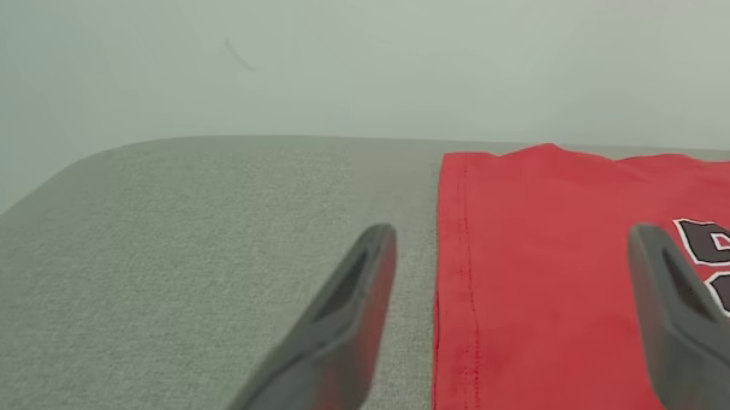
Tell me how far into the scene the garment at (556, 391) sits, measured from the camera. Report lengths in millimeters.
234 mm
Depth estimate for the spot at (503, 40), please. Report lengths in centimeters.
57.8 cm
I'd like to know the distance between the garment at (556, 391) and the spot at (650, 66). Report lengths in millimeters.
456 mm
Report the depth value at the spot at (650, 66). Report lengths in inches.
22.3 in
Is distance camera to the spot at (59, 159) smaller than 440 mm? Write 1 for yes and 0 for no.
0
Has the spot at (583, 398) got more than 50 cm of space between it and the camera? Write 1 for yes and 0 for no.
0
